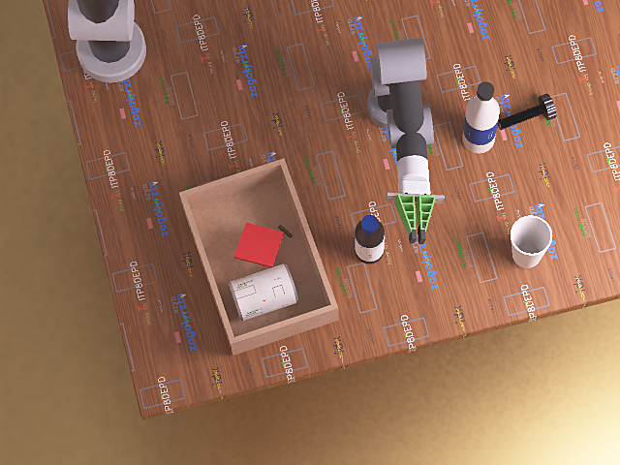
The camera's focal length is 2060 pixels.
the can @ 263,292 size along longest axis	0.4 ft
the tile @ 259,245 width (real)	0.2 ft
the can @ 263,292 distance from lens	11.9 ft
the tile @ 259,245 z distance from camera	12.1 ft
